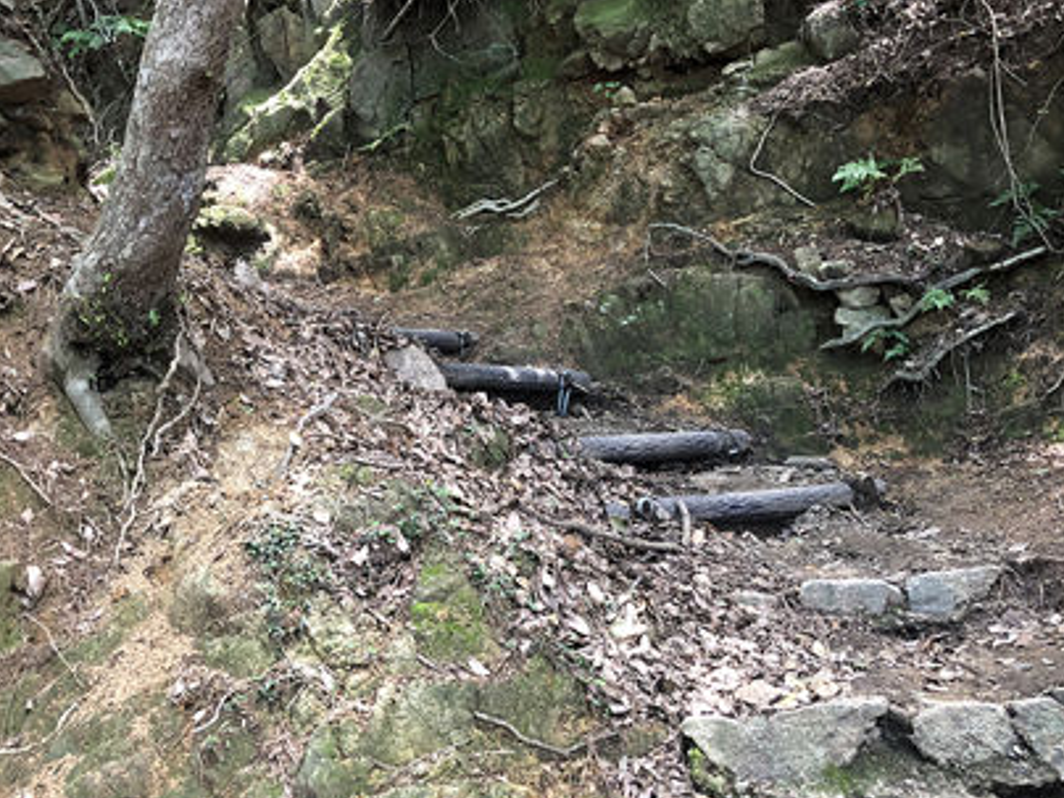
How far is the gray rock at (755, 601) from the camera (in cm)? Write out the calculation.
Endpoints: (730, 596), (779, 605)
Actual size ≈ 33.5 cm
Size in pixels = sqrt((779 - 730)^2 + (605 - 596)^2) = 50 px
Focal length ≈ 890 px
Distance = focal length * actual size / size in pixels = 890 * 33.5 / 50 = 596.3 cm
